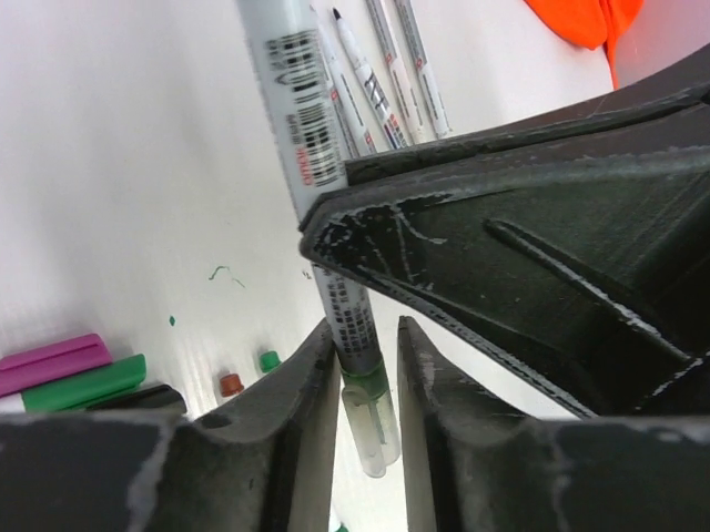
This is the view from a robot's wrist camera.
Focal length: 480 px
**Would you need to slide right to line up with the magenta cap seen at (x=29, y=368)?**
no

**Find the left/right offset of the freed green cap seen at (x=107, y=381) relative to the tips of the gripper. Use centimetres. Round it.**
I'd say 10 centimetres to the left.

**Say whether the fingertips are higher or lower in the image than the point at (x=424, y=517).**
The fingertips are higher in the image.

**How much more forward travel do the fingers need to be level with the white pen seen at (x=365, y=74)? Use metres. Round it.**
Still 0.19 metres.

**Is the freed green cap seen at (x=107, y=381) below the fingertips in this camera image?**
Yes.

